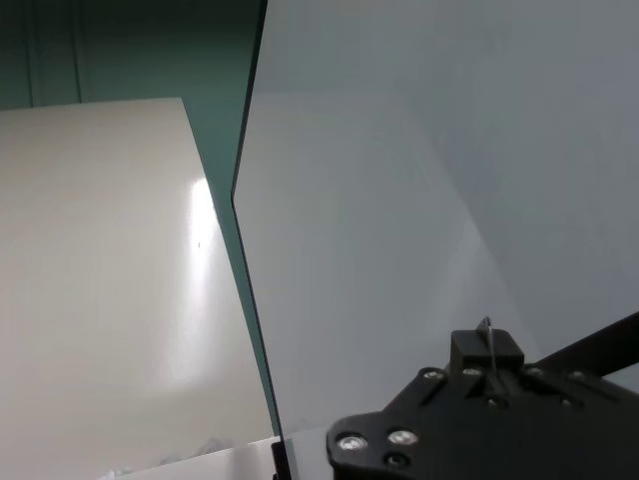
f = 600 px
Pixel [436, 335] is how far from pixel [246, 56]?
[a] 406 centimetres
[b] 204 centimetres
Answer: [b]
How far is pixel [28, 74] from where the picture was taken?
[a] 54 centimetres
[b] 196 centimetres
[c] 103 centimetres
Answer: [b]
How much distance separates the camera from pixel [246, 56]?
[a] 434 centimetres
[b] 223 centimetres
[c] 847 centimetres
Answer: [b]
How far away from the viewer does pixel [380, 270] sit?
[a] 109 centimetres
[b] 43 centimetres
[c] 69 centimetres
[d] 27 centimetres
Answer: [b]
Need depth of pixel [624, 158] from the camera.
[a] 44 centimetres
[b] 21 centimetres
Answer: [b]
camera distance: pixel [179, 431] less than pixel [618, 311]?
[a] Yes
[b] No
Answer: [b]
